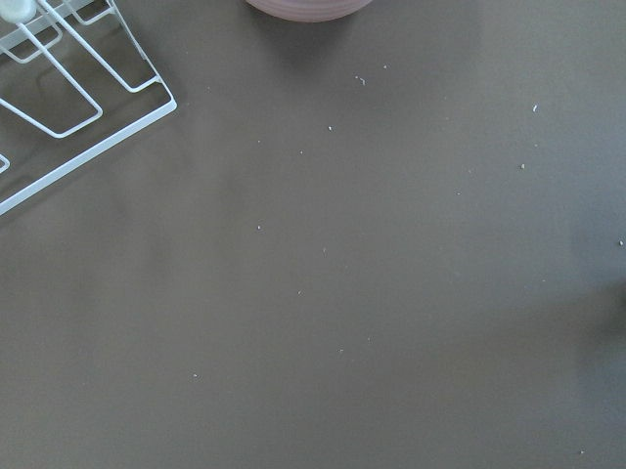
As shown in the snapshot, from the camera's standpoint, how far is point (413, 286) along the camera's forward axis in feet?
1.299

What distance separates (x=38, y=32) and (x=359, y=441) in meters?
0.453

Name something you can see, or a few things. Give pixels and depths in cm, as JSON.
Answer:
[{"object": "white rack", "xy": [68, 98], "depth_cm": 40.0}]

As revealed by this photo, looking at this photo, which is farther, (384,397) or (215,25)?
(215,25)

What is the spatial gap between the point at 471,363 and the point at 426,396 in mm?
48

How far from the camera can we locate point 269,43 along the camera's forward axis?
41.9 cm

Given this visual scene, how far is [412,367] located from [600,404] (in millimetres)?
168

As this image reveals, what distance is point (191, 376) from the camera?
0.373 m

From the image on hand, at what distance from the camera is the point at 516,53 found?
0.435m

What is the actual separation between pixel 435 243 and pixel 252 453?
0.767 ft

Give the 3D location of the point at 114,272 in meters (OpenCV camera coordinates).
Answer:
(-0.166, 0.029, 0.381)

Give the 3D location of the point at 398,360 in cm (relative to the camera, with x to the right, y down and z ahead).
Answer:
(7.2, 10.4, 38.6)

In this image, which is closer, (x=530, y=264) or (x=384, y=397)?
(x=384, y=397)

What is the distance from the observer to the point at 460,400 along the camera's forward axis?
38.5 cm

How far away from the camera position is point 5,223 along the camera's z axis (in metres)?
0.381

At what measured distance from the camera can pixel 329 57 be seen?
42.1 cm

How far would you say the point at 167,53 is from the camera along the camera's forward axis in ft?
1.350
